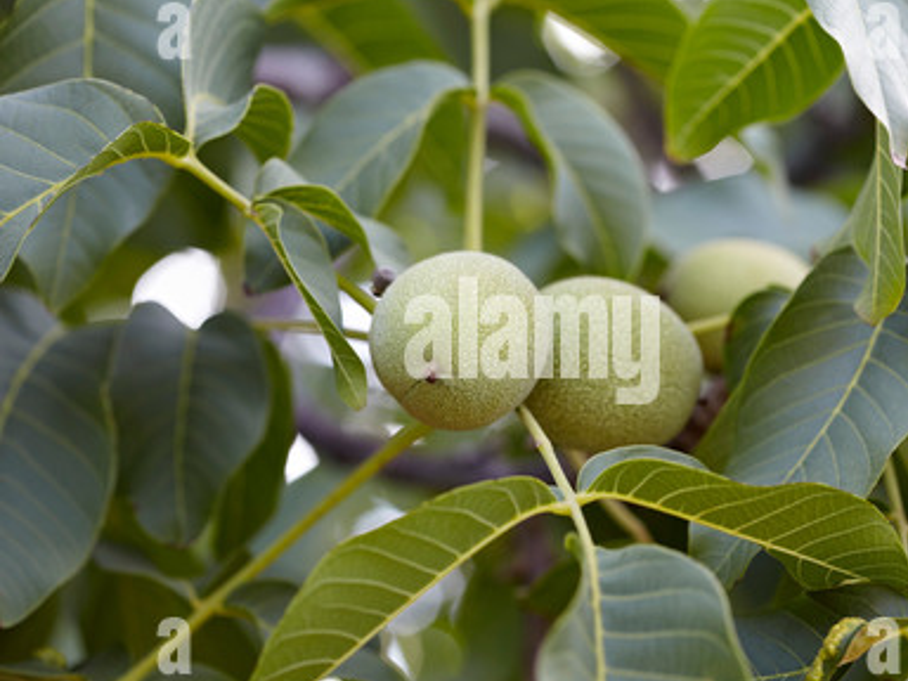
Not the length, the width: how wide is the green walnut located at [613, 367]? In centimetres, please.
About 4.4 cm

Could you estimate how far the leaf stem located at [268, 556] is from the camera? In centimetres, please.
About 50.2 cm

